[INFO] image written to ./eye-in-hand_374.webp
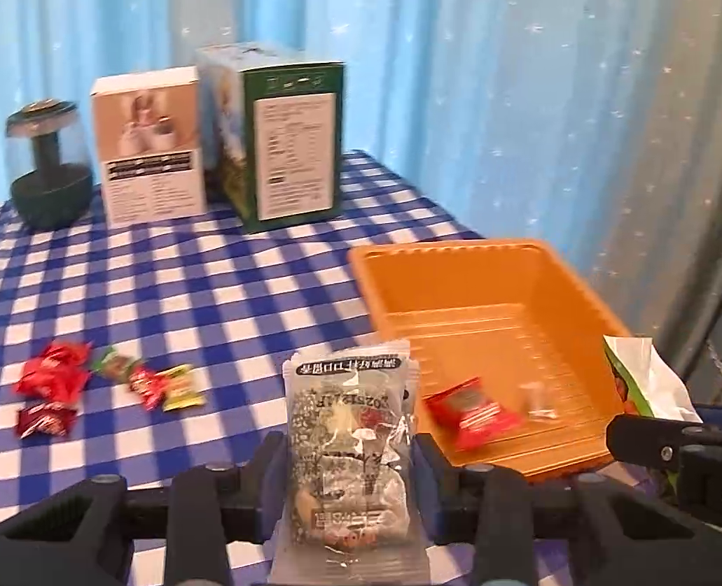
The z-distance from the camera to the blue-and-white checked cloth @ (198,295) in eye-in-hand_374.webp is 51.7 cm.
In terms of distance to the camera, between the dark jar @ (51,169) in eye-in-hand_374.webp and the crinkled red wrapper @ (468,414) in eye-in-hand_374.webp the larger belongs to the dark jar.
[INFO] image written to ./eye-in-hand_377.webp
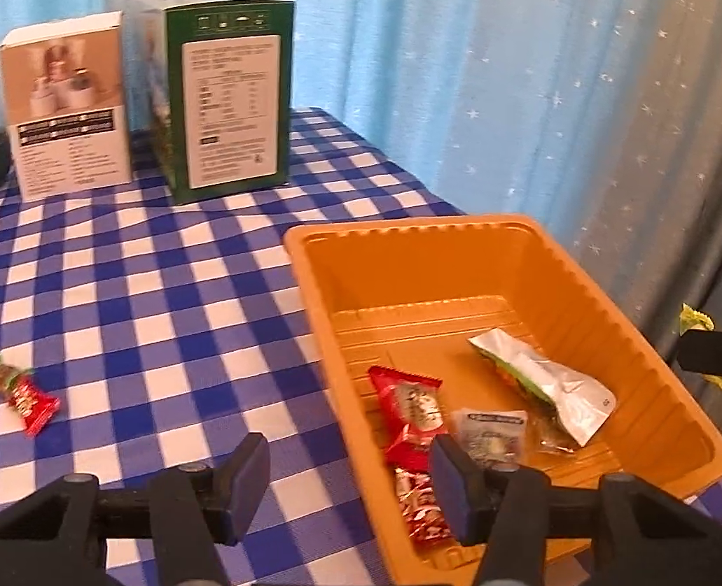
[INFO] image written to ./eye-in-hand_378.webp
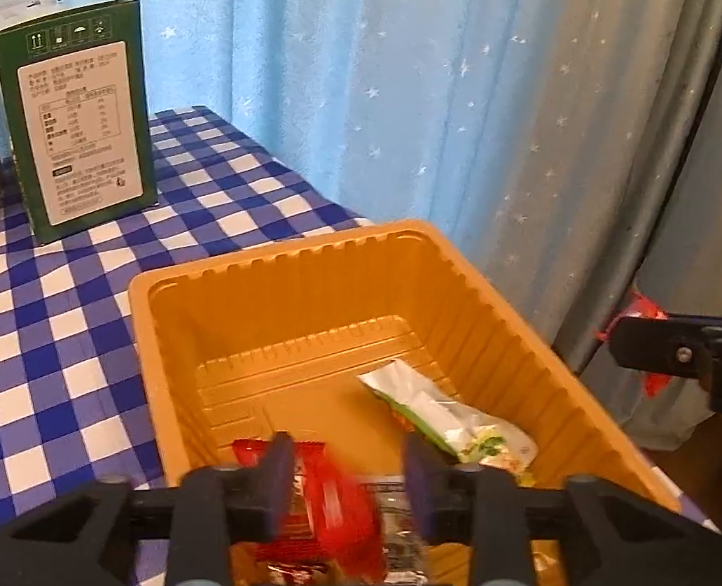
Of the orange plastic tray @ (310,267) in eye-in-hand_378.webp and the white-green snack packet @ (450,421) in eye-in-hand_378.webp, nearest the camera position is the white-green snack packet.
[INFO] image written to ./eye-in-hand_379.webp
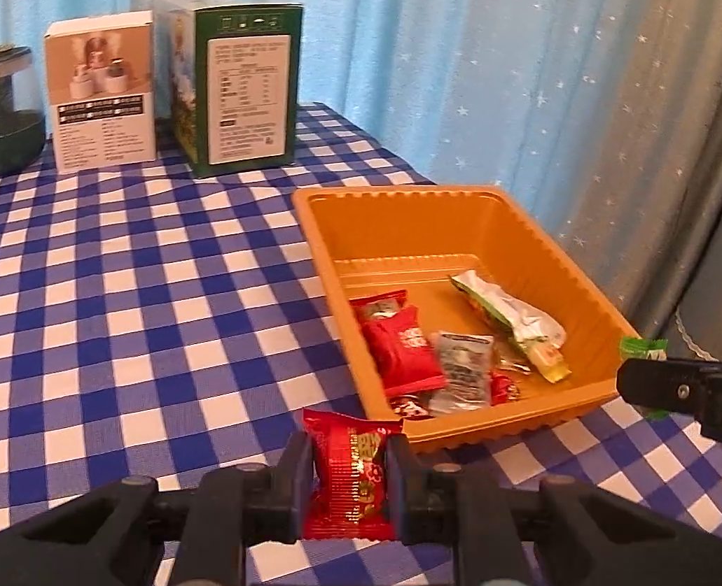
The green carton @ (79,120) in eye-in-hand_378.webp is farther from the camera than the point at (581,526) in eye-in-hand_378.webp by 30.1 cm.
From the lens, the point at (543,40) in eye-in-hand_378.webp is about 88.8 cm away.
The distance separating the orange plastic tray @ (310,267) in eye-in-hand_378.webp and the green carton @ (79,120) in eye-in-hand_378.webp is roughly 24.3 cm.
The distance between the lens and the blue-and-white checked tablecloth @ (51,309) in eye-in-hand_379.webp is 38.5 cm.
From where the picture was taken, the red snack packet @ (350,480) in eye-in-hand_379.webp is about 13.7 cm away.
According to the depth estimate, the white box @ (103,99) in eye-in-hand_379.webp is 55.0 cm from the camera.
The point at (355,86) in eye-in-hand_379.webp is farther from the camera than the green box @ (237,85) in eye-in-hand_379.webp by 39.1 cm.
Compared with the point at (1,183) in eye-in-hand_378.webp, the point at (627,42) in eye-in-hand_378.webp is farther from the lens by 37.6 cm.
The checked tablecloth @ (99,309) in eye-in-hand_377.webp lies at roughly 37.3 cm from the camera.
